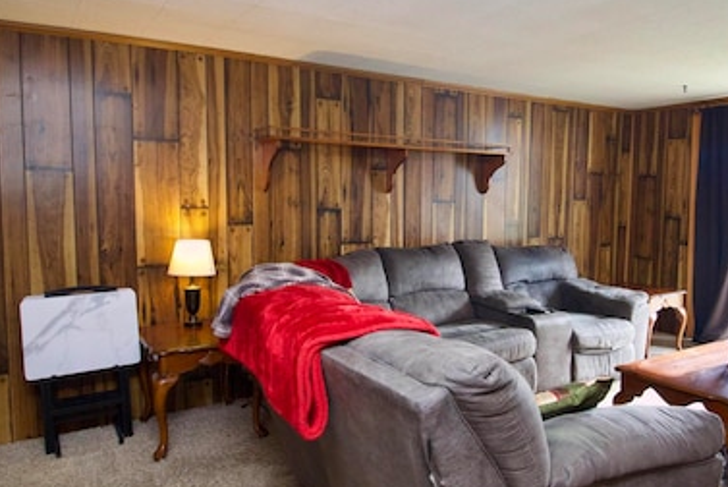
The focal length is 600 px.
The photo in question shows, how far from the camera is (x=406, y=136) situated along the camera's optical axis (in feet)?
14.8

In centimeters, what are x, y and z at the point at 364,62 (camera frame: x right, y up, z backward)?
(2, 119, -402)

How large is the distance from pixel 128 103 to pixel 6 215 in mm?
864

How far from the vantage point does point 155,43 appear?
12.0 feet

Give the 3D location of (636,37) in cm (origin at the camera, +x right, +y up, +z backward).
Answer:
(149, 112, -313)

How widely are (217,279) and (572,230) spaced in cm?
324

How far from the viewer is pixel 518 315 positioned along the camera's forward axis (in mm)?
4011

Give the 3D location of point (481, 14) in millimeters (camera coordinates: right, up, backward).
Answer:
(580, 1111, -2885)

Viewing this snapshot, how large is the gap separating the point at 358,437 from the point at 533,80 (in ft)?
11.4

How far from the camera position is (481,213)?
4934mm

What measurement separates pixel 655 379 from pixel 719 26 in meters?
1.81

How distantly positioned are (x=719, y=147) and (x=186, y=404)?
464 cm

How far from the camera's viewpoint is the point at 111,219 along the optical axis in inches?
143

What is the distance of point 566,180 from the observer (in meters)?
5.35

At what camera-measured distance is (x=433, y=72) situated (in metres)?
4.25

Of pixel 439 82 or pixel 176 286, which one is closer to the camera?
pixel 176 286

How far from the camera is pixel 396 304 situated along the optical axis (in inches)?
161

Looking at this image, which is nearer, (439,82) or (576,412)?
(576,412)

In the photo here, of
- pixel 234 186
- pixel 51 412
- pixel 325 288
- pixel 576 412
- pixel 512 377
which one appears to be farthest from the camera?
pixel 234 186

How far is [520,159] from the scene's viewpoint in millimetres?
5073

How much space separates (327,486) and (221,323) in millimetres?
837

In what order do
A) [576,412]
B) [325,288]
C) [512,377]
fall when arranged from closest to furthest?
[512,377], [576,412], [325,288]

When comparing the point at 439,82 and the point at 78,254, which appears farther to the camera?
the point at 439,82
